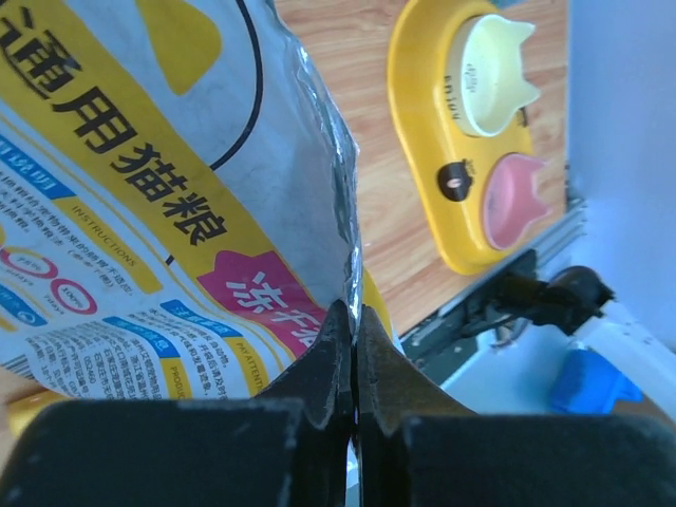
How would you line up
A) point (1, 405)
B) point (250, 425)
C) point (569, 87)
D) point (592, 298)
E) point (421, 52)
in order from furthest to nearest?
point (569, 87), point (592, 298), point (421, 52), point (1, 405), point (250, 425)

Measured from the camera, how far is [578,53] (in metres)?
0.771

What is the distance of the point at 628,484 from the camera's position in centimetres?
2.9

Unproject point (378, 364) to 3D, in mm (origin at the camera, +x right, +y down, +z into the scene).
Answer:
(8, 23, 94)

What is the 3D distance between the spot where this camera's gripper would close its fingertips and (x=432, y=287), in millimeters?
465

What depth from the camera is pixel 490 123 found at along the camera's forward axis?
0.535 metres

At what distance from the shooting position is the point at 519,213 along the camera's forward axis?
643 mm

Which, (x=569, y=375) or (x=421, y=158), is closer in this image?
(x=421, y=158)

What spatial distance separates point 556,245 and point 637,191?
16.9 centimetres

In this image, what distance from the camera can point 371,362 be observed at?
0.310 feet

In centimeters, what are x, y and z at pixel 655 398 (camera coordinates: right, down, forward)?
(40.1, 18.3, 55.0)

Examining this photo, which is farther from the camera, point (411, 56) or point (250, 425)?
point (411, 56)

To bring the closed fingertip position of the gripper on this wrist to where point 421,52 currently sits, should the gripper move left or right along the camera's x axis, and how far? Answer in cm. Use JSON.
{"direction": "right", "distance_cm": 8.1}

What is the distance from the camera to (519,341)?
2.579ft

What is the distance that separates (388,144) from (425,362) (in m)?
0.301

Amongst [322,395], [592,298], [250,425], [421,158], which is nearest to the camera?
[250,425]

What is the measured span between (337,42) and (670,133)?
616 millimetres

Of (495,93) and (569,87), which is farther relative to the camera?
(569,87)

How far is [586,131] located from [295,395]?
0.905m

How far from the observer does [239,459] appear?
1.22 inches

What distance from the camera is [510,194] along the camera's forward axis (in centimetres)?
64.1

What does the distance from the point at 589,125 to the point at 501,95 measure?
371 mm

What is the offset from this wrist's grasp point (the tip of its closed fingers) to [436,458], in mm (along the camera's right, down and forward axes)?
(1, -5, -118)

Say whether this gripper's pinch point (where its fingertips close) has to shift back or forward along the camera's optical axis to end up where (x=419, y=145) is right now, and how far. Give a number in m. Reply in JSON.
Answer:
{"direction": "forward", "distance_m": 0.357}

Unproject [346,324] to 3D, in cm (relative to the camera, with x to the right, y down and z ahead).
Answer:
(0.3, 1.9, 12.2)

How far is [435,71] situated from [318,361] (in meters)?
0.437

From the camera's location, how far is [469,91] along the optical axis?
516mm
